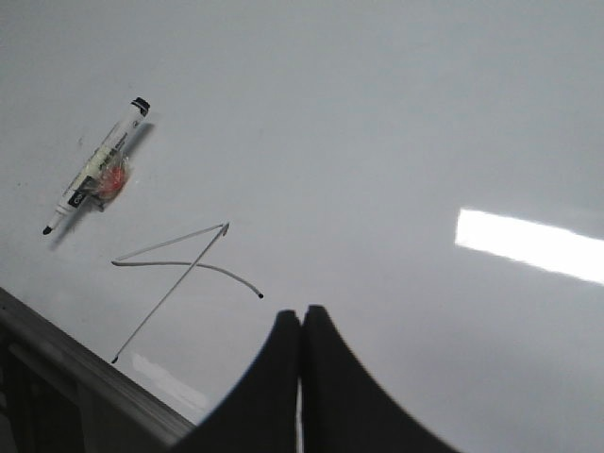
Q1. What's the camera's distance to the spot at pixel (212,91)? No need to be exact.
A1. About 417 mm.

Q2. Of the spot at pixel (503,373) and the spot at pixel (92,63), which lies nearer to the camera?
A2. The spot at pixel (503,373).

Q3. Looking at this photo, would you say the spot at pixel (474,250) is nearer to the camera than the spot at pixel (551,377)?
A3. No.

